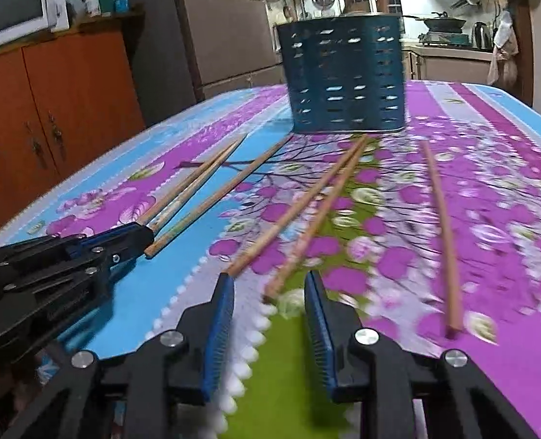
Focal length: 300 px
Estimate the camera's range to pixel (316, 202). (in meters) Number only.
0.219
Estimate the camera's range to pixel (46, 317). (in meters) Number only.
0.101
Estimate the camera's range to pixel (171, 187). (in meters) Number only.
0.294
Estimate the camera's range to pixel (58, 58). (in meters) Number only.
0.651
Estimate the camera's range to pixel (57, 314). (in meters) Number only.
0.107
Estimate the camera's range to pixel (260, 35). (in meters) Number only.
1.163
